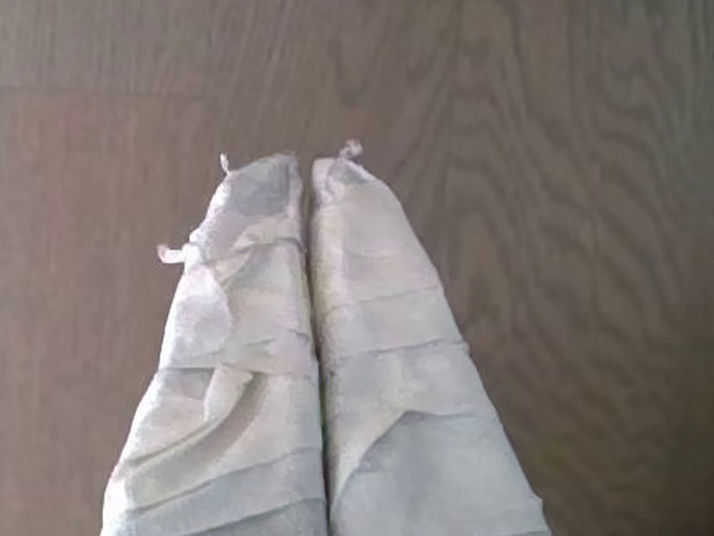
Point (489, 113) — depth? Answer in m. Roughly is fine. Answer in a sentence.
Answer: Point (489, 113) sits 0.59m from the camera.
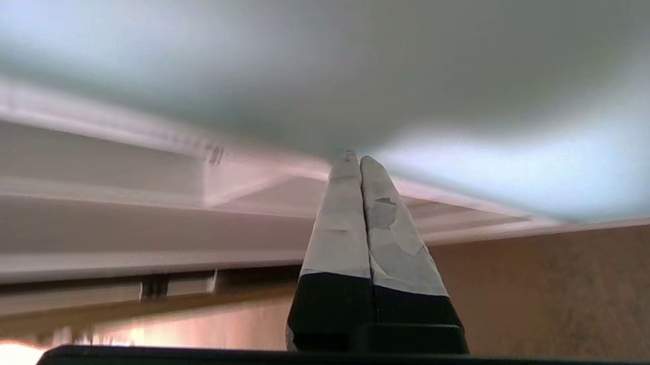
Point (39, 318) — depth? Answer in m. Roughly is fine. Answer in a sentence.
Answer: Point (39, 318) sits 0.54m from the camera.
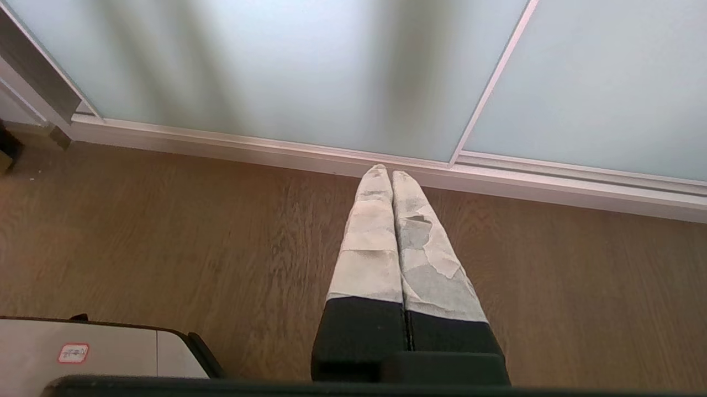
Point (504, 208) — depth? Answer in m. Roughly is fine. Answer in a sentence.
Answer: Point (504, 208) sits 0.89m from the camera.
